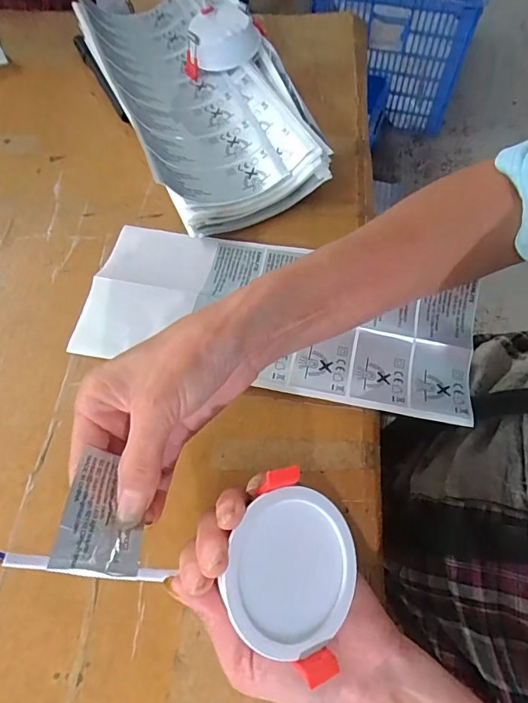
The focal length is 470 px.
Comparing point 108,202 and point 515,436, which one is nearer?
point 515,436

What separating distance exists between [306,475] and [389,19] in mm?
1497

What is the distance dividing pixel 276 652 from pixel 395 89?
5.519ft

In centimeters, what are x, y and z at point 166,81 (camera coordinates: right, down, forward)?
(-9.6, -26.8, 46.6)

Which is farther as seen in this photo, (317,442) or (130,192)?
(130,192)

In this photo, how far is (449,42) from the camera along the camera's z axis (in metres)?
1.373

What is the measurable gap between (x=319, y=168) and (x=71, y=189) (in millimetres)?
226

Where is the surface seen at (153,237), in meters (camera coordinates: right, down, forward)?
(-0.095, -0.098, 0.403)

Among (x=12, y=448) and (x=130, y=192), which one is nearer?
(x=12, y=448)

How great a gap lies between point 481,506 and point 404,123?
1.577 metres

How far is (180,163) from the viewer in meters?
0.400

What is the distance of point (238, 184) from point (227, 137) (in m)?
0.059

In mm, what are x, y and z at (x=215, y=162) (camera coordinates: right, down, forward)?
(-43, -168, 415)

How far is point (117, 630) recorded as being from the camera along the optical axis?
27.3 centimetres

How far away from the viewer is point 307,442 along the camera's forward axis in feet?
1.041

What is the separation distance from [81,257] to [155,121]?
14.0 centimetres

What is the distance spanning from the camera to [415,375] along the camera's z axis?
33.9 centimetres

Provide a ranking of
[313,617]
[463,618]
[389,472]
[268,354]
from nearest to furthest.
[313,617] → [268,354] → [463,618] → [389,472]

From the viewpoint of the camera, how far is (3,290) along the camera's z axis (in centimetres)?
38.2

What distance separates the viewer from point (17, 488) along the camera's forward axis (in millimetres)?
314

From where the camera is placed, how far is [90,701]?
10.20 inches

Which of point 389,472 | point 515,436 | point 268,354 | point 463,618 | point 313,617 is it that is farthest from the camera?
point 389,472

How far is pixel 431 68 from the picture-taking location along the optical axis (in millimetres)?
1441
